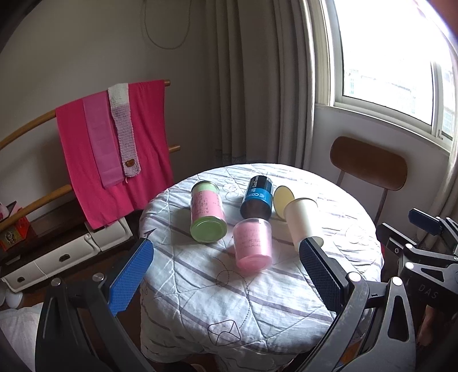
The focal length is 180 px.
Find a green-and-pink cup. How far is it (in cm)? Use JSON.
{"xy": [207, 216], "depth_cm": 29.4}
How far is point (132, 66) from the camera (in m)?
0.94
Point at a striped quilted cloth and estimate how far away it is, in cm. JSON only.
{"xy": [257, 300], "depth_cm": 21.4}
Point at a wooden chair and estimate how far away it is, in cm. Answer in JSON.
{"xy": [369, 171], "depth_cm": 64.5}
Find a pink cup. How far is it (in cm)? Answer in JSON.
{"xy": [253, 243], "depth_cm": 24.8}
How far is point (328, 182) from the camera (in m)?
0.49
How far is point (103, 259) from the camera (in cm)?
101.6
